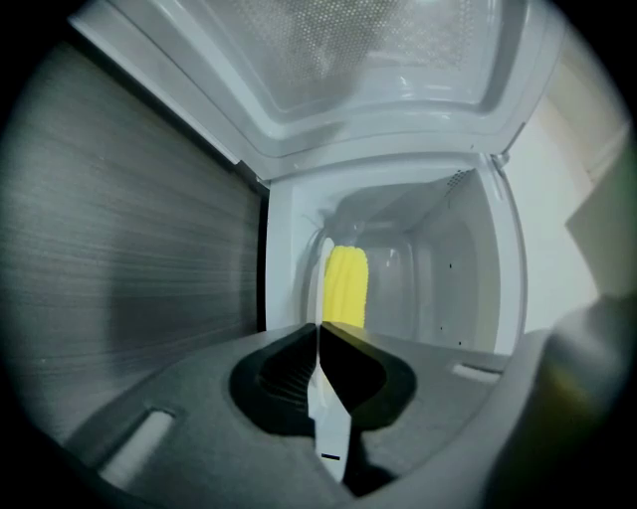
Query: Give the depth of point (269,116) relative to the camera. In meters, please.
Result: 0.076 meters
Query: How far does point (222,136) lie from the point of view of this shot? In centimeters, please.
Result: 7.9 centimeters
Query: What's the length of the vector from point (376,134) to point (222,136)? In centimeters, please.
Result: 11.3 centimeters
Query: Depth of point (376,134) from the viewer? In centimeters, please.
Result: 9.3 centimeters
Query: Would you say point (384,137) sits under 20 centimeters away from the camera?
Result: yes
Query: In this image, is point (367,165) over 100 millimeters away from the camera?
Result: yes
